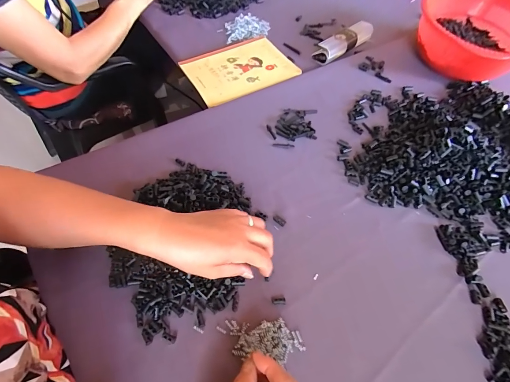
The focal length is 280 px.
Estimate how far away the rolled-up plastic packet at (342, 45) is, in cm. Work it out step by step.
Edges: (313, 59), (372, 25)
Physical size ≈ 15.1 cm
Size in the image = √((372 − 313)² + (59 − 25)²) = 68 px
Depth = focal length × physical size ÷ size in the image = 280 × 15.1 ÷ 68 = 62.2 cm
